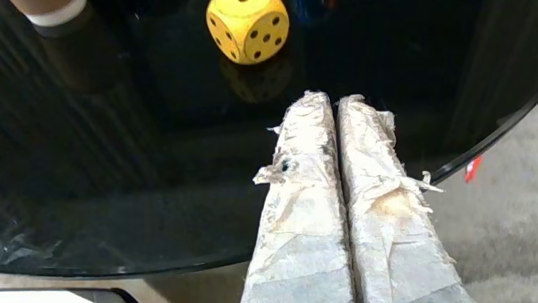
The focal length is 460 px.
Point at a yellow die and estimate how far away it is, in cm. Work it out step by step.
Position in the image: (246, 10)
Edge pixels: (214, 37), (282, 3)
Size in the image = √((282 - 214)² + (37 - 3)²) = 76 px
Physical size ≈ 6.2 cm
Depth = focal length × physical size / size in the image = 460 × 6.2 / 76 = 37.5 cm
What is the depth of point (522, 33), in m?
0.38
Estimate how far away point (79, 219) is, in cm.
31.6
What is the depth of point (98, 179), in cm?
33.2
